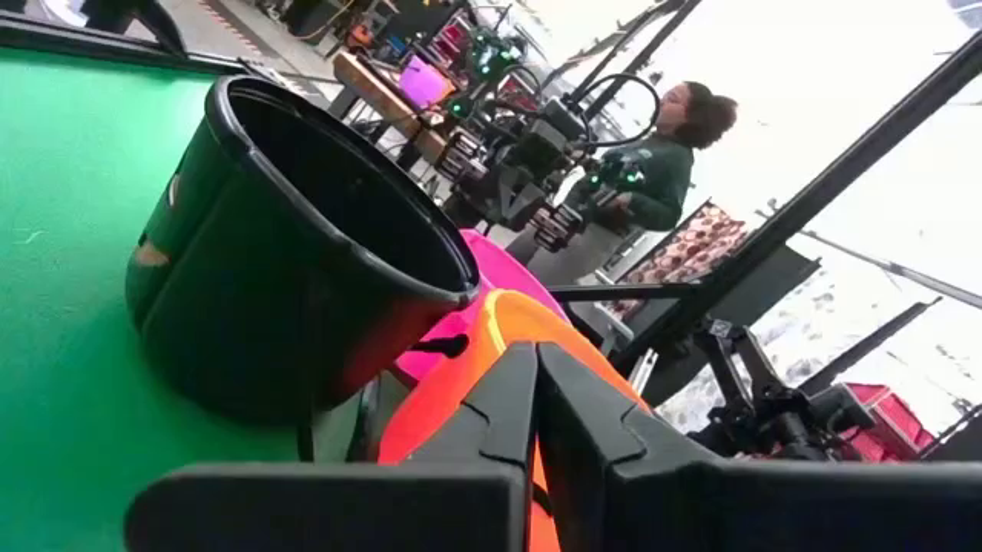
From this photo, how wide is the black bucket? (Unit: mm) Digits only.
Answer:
141
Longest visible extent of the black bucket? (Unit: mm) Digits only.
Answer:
201
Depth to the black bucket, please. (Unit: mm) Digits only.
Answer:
217
